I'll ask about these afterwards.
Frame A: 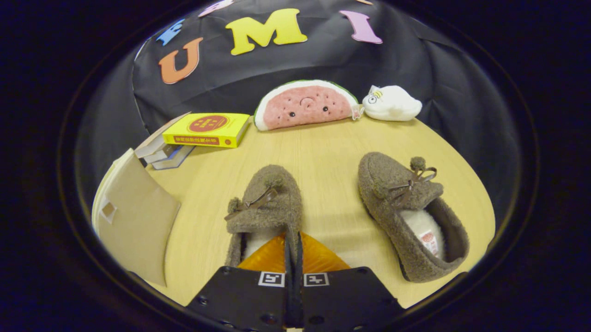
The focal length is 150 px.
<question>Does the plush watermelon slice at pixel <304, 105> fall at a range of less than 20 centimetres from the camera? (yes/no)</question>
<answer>no</answer>
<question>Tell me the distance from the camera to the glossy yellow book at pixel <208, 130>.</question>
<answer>36.1 centimetres</answer>
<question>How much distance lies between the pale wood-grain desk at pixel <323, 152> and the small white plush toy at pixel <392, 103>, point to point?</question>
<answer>27.7 centimetres</answer>
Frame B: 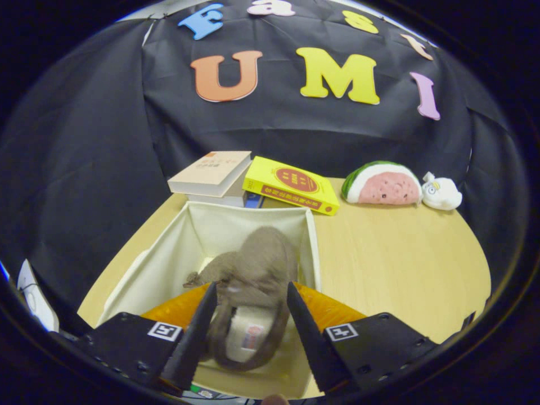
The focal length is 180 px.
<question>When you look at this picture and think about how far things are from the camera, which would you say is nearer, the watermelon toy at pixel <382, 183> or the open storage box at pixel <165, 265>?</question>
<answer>the open storage box</answer>
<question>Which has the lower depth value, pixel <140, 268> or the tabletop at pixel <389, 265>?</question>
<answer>pixel <140, 268></answer>
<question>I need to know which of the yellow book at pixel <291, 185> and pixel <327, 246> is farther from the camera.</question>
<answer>the yellow book at pixel <291, 185></answer>
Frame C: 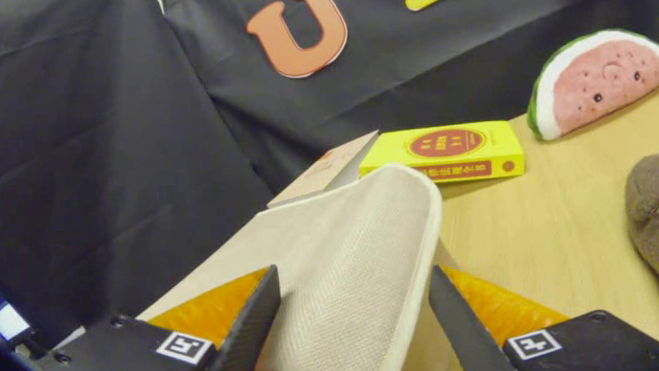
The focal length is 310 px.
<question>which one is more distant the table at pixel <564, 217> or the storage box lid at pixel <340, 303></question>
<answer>the table</answer>
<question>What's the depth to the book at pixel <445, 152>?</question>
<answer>45.9 centimetres</answer>
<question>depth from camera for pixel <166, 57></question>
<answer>93.8 centimetres</answer>
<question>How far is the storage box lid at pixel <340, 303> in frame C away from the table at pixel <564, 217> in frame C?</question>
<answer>28.7 centimetres</answer>
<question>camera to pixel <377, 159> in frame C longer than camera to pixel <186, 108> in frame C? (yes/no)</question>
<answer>no</answer>
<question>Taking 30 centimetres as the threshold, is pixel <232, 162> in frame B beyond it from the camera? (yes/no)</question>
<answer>yes</answer>
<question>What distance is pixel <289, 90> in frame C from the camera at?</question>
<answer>93.3 centimetres</answer>
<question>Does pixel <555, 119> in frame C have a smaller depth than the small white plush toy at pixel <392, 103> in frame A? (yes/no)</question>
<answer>no</answer>
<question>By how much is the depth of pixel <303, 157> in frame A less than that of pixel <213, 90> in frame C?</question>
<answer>70.5 centimetres</answer>
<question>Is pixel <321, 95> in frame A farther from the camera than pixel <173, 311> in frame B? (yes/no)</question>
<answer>yes</answer>
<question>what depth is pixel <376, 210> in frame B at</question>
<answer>50.5 centimetres</answer>
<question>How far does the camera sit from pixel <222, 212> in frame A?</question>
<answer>20.4 centimetres</answer>
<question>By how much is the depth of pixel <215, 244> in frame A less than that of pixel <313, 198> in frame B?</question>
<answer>30.4 centimetres</answer>
